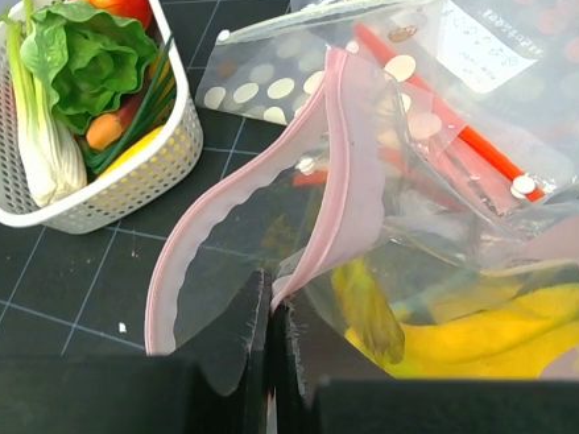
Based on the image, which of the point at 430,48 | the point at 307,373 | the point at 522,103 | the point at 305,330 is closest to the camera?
the point at 307,373

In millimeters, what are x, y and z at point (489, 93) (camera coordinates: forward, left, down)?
(454, -175, -108)

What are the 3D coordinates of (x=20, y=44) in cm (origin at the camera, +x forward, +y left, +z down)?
(59.5, 31.3, -20.1)

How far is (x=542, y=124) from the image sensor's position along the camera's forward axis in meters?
0.427

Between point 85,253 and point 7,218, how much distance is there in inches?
3.52

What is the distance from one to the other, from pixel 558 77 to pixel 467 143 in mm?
101

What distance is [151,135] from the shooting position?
509 mm

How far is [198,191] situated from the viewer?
532 mm

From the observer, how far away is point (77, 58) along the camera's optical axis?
0.464 m

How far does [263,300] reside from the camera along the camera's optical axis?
0.116m

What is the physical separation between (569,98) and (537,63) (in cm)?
4.4

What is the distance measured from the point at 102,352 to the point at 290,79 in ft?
1.078

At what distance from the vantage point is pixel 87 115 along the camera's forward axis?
510 millimetres

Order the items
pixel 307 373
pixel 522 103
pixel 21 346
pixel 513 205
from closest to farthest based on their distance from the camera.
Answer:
pixel 307 373
pixel 513 205
pixel 522 103
pixel 21 346

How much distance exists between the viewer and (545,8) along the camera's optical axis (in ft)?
1.532

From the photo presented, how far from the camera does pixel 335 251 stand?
127 millimetres

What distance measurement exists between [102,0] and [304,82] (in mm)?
229

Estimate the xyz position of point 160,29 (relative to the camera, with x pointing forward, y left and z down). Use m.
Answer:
(0.525, 0.131, -0.190)

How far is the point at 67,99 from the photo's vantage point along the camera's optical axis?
0.479m

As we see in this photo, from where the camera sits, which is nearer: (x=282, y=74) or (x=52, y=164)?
(x=52, y=164)

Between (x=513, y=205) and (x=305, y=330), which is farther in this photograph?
(x=513, y=205)

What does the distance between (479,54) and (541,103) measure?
7.4 cm

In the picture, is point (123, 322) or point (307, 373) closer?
point (307, 373)
